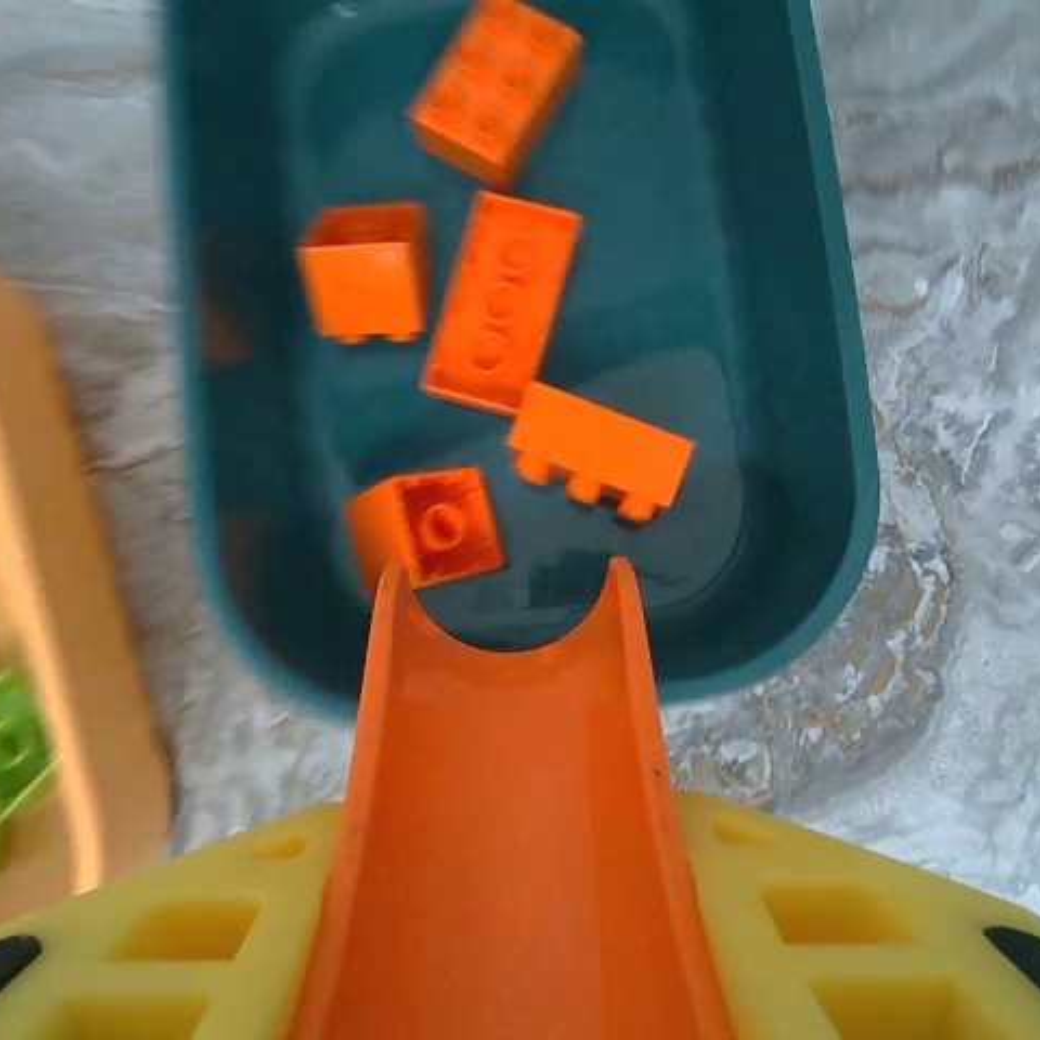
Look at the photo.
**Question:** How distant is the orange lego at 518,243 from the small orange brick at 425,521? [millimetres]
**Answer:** 89 millimetres.

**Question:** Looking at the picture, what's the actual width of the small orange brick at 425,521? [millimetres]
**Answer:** 43 millimetres.

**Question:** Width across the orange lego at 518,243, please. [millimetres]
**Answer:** 33 millimetres.

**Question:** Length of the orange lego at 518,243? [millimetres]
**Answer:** 64 millimetres.

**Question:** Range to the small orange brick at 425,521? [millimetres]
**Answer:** 243 millimetres.

